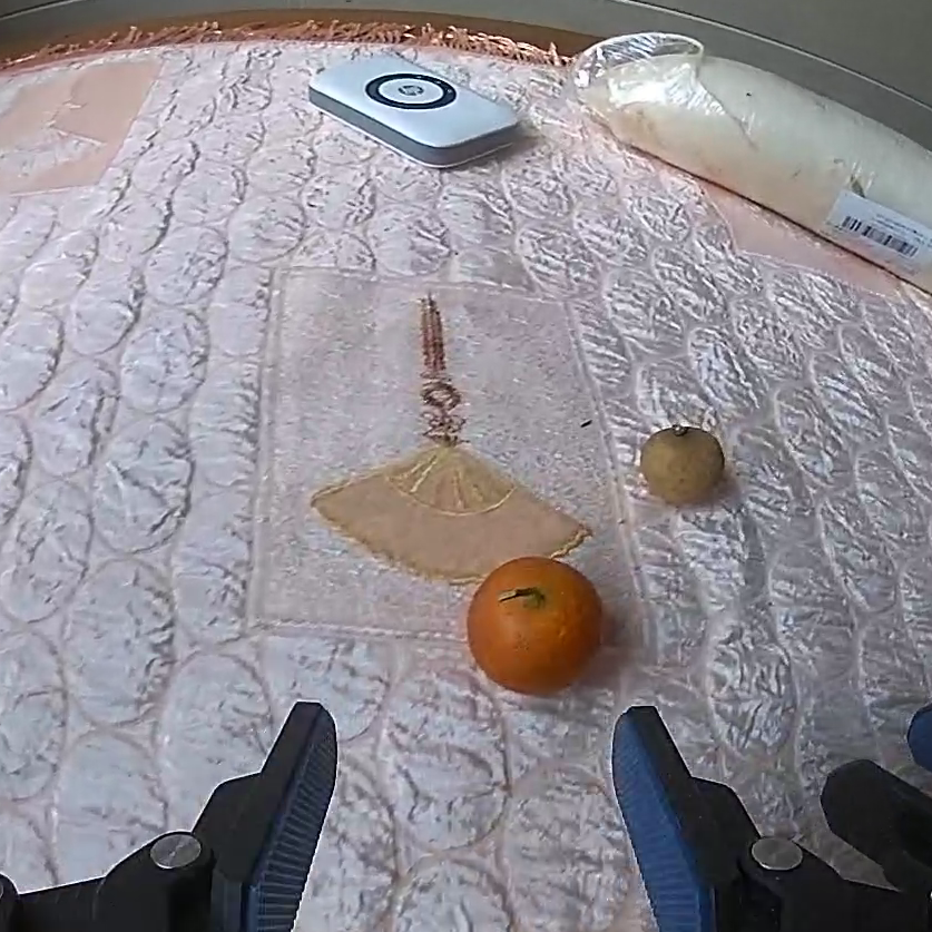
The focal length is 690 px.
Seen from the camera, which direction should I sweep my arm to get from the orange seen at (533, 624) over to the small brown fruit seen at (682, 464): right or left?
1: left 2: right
2
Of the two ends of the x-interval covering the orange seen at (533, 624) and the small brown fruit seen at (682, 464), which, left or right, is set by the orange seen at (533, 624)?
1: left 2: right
1
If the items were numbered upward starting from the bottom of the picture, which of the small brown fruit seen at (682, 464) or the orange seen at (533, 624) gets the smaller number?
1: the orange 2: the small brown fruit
1
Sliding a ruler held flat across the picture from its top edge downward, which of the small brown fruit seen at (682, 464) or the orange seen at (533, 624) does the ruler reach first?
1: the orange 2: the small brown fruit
2
